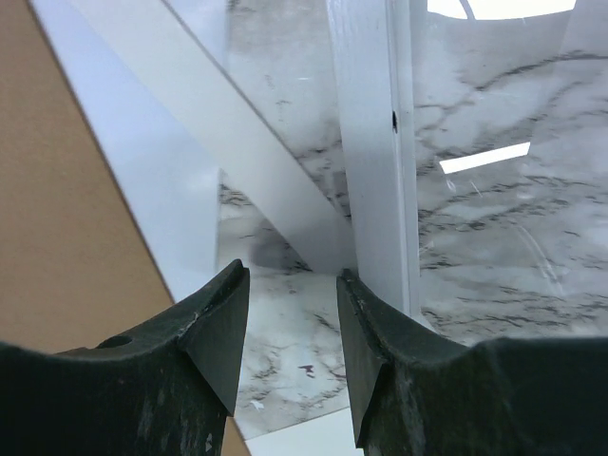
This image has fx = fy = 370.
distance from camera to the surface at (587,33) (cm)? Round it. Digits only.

10

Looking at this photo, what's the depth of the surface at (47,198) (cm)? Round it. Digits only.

16

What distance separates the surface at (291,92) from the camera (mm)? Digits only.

120

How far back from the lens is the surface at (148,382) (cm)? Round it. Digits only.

6

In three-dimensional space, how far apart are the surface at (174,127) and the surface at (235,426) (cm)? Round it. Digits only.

18

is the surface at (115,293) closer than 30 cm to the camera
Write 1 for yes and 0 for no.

1

